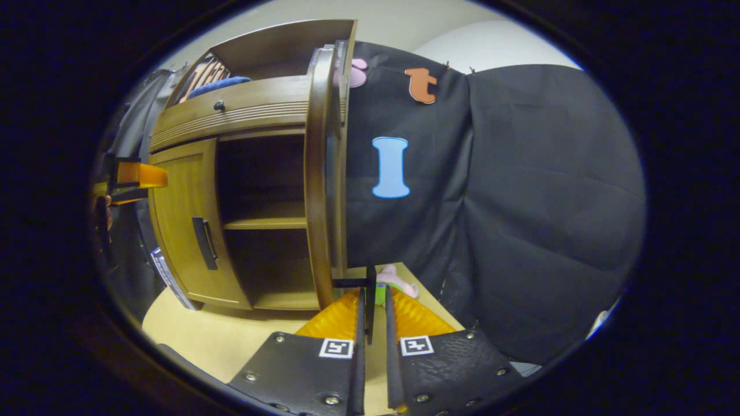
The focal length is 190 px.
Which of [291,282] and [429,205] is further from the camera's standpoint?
[429,205]

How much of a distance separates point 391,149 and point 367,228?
42.9cm

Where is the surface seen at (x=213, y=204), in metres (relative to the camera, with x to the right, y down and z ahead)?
(-0.330, -0.018, 0.287)

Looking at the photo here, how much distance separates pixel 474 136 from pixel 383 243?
32.46 inches

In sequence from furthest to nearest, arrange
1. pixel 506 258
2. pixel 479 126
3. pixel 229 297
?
pixel 479 126 > pixel 506 258 > pixel 229 297

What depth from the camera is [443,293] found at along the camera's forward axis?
1070 millimetres

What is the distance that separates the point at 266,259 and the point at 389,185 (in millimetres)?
656

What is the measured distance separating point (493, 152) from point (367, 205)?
699 millimetres

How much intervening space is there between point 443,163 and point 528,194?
45.5 cm

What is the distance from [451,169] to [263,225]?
90.0 cm

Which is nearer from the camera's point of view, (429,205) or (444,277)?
(429,205)

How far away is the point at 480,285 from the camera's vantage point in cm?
80.0

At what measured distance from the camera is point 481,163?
81.4cm

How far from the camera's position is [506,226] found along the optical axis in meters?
0.692

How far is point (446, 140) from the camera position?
33.07 inches

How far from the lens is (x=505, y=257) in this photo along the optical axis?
680mm

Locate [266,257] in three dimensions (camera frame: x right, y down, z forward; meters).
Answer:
(-0.440, 0.217, 0.675)

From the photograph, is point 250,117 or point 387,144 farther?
point 387,144

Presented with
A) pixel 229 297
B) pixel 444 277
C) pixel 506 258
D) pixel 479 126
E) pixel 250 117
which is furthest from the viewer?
pixel 444 277

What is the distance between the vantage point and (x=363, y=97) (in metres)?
0.739

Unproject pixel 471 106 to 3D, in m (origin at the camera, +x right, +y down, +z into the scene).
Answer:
(0.585, -0.699, 0.802)

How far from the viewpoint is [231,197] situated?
0.543 metres

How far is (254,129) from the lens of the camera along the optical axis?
0.917 ft
